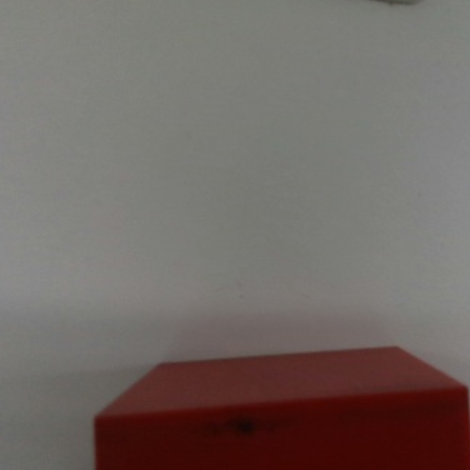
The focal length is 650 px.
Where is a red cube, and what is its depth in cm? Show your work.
Pixel: (340, 423)
Edges: (95, 422), (469, 422)
Size in pixels = 469 - 95 = 374 px
Physical size ≈ 5.9 cm
Distance = focal length · physical size / size in pixels = 650 · 5.9 / 374 = 10.3 cm
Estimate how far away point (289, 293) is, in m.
0.151
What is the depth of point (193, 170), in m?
0.150
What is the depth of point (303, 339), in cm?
15.1
